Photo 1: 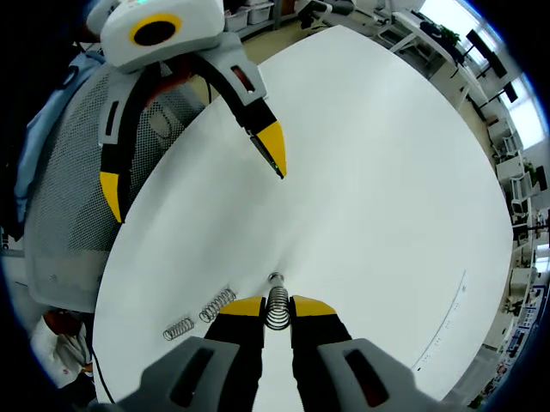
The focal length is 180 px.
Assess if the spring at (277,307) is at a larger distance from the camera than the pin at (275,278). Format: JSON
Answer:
{"estimate": false}
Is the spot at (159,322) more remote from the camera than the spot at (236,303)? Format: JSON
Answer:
{"estimate": true}
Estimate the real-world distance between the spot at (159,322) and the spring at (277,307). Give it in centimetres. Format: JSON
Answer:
{"estimate_cm": 20.5}
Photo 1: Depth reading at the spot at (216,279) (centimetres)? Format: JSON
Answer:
{"estimate_cm": 19.4}
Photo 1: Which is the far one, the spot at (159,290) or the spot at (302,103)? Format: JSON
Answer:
{"estimate": "spot at (302,103)"}
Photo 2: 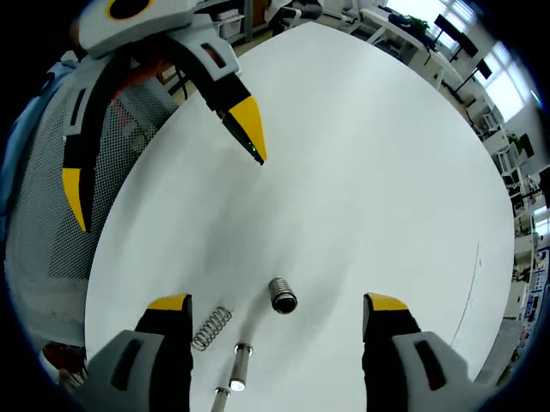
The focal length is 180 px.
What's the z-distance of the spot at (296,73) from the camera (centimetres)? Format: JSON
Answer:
{"estimate_cm": 22.3}
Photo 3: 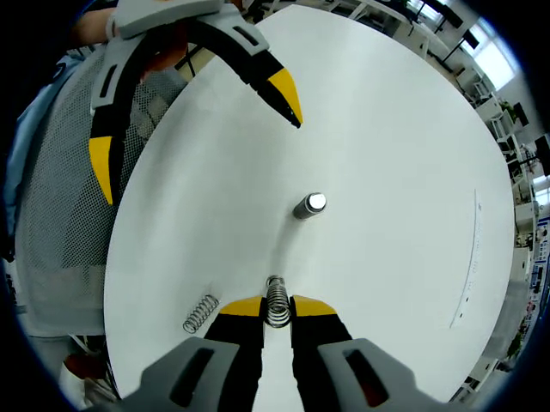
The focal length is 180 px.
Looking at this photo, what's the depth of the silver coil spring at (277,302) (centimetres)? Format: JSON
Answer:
{"estimate_cm": 10.8}
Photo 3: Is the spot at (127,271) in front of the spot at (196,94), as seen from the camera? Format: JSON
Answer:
{"estimate": true}
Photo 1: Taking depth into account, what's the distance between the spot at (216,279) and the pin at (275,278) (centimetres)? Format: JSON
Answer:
{"estimate_cm": 7.0}
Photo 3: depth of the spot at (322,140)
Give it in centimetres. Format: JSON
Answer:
{"estimate_cm": 19.6}
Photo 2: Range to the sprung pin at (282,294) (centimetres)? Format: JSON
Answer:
{"estimate_cm": 10.0}
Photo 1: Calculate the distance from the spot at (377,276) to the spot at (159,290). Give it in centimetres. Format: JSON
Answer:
{"estimate_cm": 28.9}
